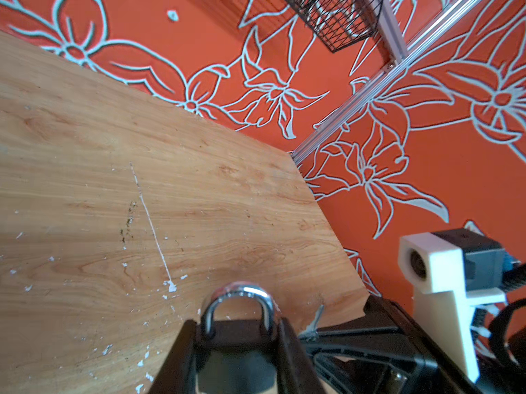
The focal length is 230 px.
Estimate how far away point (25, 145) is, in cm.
25.4
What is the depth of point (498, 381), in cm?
16.8
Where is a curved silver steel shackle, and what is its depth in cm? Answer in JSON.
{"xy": [241, 289], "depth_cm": 8.1}
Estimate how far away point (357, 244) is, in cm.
70.9
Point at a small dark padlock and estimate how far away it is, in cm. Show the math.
Pixel: (236, 345)
Edges: (196, 337), (276, 341)
Size in pixels = sqrt((276 - 196)**2 + (341 - 337)**2) = 80 px
True size ~ 2.8 cm
Distance = focal length * true size / size in pixels = 230 * 2.8 / 80 = 8.1 cm
